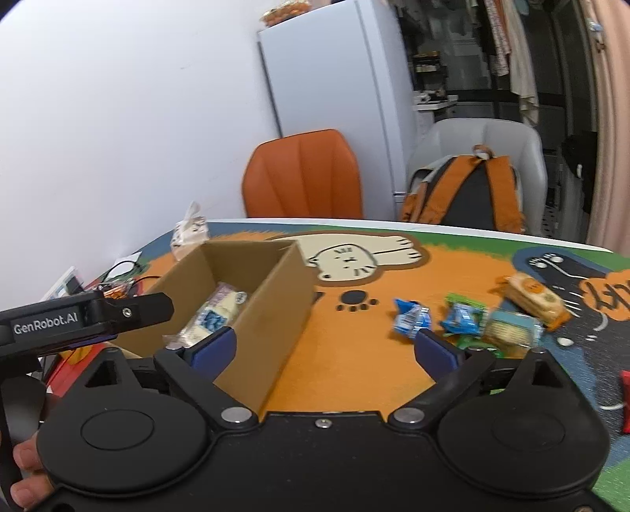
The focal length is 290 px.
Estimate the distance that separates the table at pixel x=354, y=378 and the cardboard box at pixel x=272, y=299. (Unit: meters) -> About 0.111 m, straight-line.
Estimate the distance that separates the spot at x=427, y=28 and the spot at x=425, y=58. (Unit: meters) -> About 0.384 m, straight-line.
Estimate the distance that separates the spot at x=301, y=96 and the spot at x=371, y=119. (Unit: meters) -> About 0.315 m, straight-line.
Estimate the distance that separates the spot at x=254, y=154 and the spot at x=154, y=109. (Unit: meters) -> About 0.468 m, straight-line.
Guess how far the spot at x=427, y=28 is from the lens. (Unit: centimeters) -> Roughly 219.5 cm from the viewpoint.
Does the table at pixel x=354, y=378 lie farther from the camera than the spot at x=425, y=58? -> No.
